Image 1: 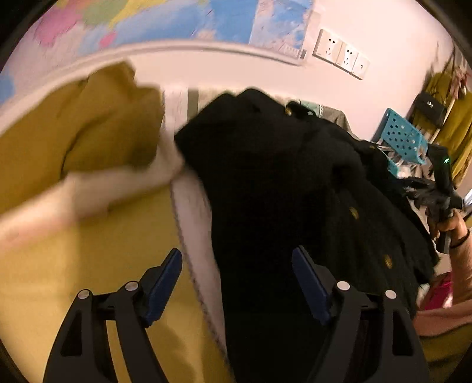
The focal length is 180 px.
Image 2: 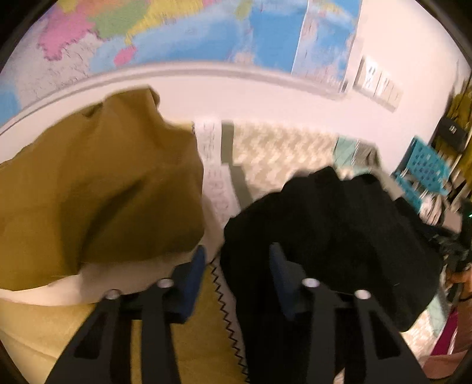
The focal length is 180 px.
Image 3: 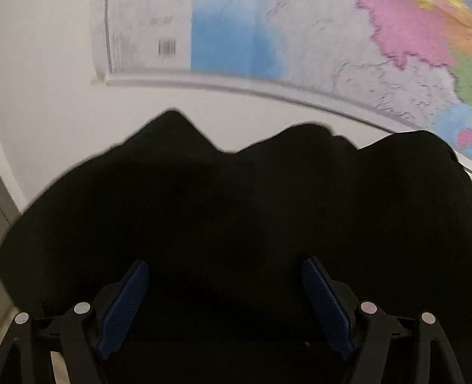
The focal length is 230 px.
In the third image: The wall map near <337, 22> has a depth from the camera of 18.0 centimeters.
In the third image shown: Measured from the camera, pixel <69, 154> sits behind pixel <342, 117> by 20.4 centimeters.
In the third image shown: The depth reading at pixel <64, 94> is 34.4 centimeters.
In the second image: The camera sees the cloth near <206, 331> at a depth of 13.3 centimeters.
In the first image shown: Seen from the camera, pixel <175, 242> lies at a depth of 16.7 centimeters.
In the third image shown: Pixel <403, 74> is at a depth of 18.4 centimeters.
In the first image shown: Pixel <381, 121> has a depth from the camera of 62.8 centimeters.
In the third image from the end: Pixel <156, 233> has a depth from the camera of 16.9 centimeters.
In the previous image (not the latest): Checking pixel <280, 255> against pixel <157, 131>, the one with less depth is pixel <280, 255>.
